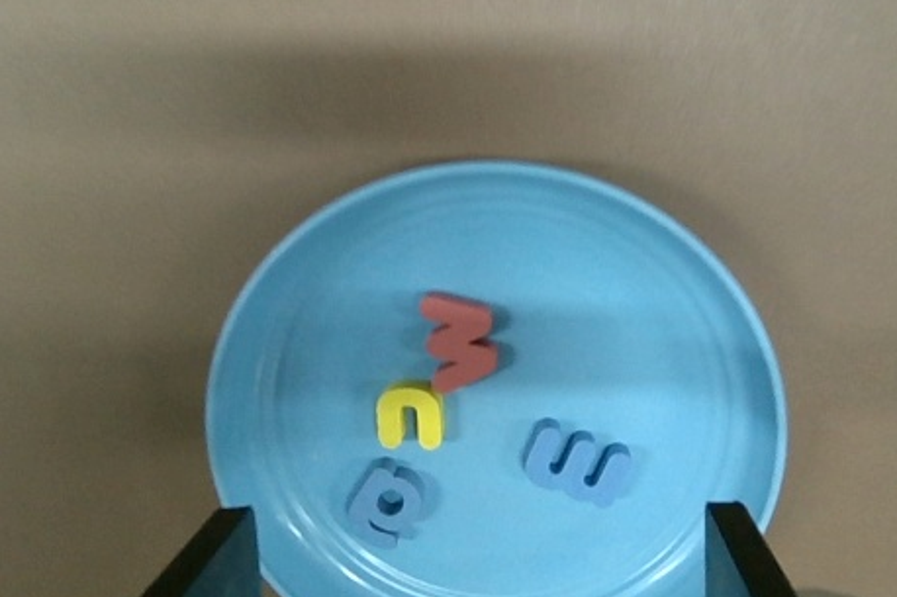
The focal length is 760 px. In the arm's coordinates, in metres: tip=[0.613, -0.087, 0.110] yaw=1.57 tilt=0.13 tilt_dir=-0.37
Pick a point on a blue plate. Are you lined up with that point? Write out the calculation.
Blue plate: at (514, 582)
Where the gripper would land: (513, 335)
Offset right in the image: about -0.001 m
Offset up in the image: about -0.098 m
Image right, in the arm's axes = (cos(yaw), sin(yaw)) = (cos(1.57), sin(1.57)) = (0.001, 1.000)
Image up, in the arm's axes = (-sin(yaw), cos(yaw)) = (-1.000, 0.001)
Move = offset right * image right + offset up * image up = -0.001 * (0.001, 1.000) + (-0.098) * (-1.000, 0.001) = (0.098, -0.001) m
Target = tip + move = (0.613, -0.087) + (0.098, -0.001) = (0.711, -0.088) m
Length of the move = sqrt(0.098^2 + (-0.001)^2) = 0.098 m
Lined up (within 0.02 m)? 0.098 >= 0.02, so no
